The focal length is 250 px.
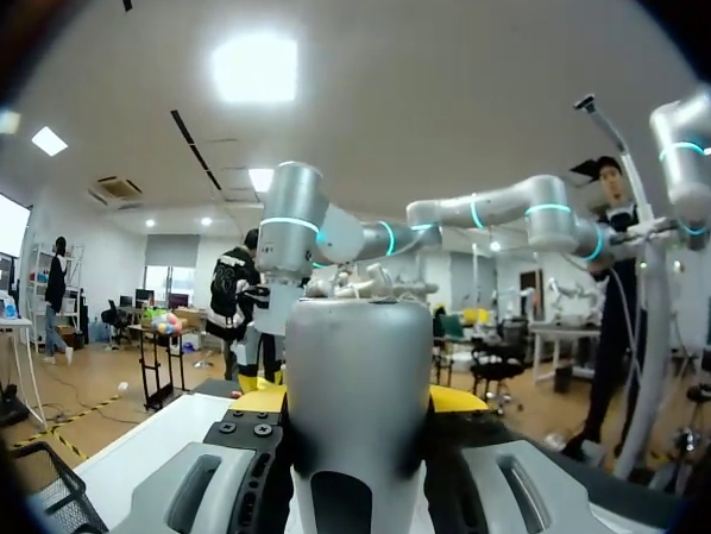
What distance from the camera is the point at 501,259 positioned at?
475.3 cm

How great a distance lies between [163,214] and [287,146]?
3.009 meters

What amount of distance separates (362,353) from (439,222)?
0.707 metres

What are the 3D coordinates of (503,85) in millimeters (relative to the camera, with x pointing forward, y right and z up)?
(1342, 1147, 1469)

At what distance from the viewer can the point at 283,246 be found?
1.201 ft

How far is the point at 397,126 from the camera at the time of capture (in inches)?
83.70

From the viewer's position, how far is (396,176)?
305.6cm

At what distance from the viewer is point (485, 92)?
1481 millimetres

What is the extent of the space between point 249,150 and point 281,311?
8.914 ft

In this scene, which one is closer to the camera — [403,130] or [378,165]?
[403,130]

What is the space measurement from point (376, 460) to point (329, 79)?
7.081ft

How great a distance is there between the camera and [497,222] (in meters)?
0.590

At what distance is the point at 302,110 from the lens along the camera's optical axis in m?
1.910

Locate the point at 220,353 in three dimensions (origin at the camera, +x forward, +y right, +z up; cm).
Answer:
(395.3, -249.1, -155.9)

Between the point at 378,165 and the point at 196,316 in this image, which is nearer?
the point at 196,316

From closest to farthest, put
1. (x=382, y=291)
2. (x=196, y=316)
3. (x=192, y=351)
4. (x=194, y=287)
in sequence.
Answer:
(x=382, y=291), (x=196, y=316), (x=192, y=351), (x=194, y=287)

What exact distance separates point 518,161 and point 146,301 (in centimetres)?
680.0

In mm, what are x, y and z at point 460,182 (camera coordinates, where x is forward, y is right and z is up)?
(3001, 1379, 1133)

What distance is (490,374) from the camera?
194.9 cm

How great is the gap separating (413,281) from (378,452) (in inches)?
78.81

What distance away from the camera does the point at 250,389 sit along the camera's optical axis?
0.348 metres

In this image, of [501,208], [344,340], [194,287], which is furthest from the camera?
[194,287]

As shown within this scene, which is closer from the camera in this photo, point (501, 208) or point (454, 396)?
point (454, 396)
